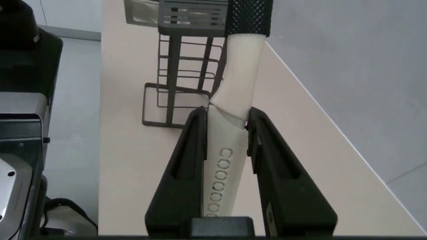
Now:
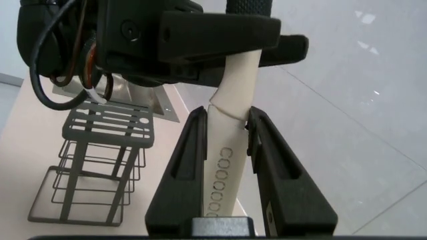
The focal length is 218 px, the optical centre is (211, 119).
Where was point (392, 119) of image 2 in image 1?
out of view
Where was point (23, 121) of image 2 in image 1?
[112, 49]
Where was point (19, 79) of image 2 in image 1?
[91, 34]
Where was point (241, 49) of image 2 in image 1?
moved
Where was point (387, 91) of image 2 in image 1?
out of view
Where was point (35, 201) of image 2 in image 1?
[143, 110]
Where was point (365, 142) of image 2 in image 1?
out of view
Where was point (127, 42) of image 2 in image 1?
out of view
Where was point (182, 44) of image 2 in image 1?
out of view
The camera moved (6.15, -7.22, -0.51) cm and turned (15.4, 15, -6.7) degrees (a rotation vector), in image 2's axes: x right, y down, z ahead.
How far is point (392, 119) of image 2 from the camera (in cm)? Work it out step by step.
Same point in image 1: out of view, so can't triangulate
Estimated depth ≈ 41.7 cm
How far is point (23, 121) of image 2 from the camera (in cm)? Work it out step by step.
Same point in image 1: (112, 49)
Lens distortion: small
Corrected for the turn = (112, 49) rotated by (-15.4, -15, 6.7) degrees = (48, 88)
Parallax in y = 88 − 121 = -33 px
Pixels from centre = 88 − 119 = -31 px
Depth = (focal length × move down − pixels from centre × move ahead) ÷ parallax = (218 × (-7.22) − (-31) × (-0.51)) ÷ (-33) = (-1573.96 − 15.81) ÷ (-33) = -1589.77 ÷ (-33) = 48.2 cm
